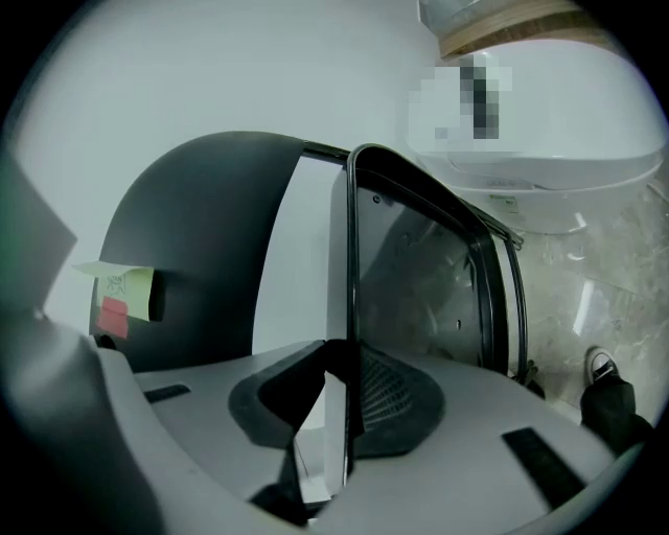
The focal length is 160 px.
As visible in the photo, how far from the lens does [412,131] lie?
341 millimetres

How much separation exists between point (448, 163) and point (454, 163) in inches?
0.56

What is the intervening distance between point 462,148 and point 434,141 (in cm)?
7.9

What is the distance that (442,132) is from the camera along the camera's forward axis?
250 millimetres

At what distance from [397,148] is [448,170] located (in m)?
0.23

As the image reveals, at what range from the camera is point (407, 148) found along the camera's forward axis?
0.47m

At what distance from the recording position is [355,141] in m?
0.40

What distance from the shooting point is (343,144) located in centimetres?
38.6

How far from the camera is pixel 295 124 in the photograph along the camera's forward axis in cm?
32.9

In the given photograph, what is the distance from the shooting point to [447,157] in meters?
0.26

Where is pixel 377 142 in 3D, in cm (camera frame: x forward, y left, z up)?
(42.2, -13.9, 38.5)

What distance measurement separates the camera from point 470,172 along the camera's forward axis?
0.26 meters

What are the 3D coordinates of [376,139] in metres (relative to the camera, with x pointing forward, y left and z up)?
(0.418, -0.135, 0.393)

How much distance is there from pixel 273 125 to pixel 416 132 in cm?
37.7

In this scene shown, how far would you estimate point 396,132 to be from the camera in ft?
1.44

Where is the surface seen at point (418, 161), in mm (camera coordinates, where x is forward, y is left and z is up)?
(485, -312, 377)
